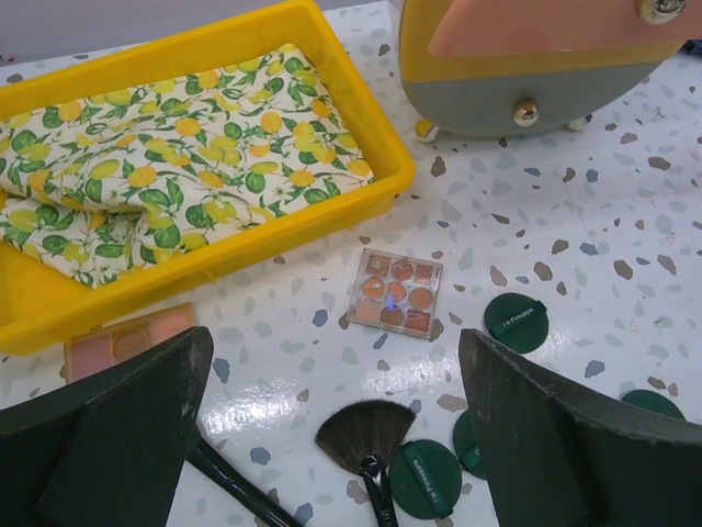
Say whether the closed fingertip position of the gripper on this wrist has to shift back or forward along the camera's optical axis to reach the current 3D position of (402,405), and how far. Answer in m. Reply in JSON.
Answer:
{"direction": "forward", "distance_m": 0.180}

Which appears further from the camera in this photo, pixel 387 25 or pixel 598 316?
pixel 387 25

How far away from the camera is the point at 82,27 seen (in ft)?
1.620

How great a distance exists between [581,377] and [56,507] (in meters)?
0.353

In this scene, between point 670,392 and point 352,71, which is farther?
point 352,71

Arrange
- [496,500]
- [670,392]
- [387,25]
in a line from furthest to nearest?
[387,25], [670,392], [496,500]

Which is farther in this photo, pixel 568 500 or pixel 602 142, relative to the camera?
pixel 602 142

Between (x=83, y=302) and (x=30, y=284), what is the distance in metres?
0.109

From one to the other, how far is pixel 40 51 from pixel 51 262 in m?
0.315

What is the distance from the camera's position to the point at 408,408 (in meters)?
0.328

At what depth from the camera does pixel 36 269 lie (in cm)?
37.7

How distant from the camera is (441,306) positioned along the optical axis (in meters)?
0.362

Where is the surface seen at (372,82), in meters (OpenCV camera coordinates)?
(0.016, -0.201, 0.465)

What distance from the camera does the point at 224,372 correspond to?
34.2 cm

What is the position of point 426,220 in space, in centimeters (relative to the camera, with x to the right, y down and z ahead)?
(6.3, -4.3, 39.6)

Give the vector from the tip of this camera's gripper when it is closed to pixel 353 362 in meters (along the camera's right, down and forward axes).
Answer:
(0.005, 0.053, 0.196)

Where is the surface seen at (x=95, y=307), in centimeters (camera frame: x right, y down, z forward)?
(-19.3, 3.0, 31.2)

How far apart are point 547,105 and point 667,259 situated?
17.3 cm

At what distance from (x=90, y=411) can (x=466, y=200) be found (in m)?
0.369

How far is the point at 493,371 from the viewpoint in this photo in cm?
11.3

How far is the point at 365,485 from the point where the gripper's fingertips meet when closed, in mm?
201

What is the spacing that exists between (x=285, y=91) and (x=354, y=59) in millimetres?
109

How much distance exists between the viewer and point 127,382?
0.093m

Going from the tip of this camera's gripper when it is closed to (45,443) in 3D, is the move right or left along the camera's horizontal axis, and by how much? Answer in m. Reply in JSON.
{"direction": "left", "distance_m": 0.042}

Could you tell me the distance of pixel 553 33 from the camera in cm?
23.5

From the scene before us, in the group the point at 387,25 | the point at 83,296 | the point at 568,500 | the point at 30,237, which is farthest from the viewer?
the point at 387,25

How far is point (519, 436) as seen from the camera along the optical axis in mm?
95
